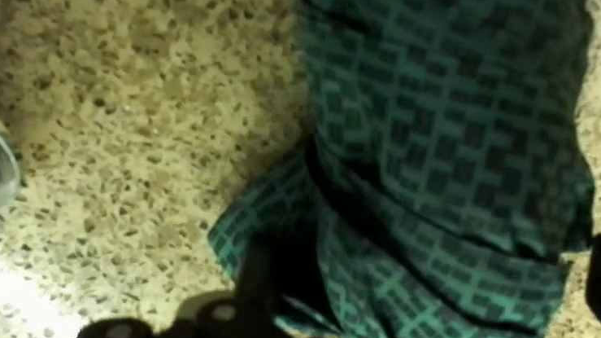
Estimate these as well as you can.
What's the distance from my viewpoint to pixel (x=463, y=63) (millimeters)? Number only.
134
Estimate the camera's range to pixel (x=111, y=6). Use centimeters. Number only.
16.4
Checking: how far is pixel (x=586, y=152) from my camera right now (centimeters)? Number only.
18.3
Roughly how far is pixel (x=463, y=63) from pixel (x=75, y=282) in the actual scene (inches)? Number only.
5.2
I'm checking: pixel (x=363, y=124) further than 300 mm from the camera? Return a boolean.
false
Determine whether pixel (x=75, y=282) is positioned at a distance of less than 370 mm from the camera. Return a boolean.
true
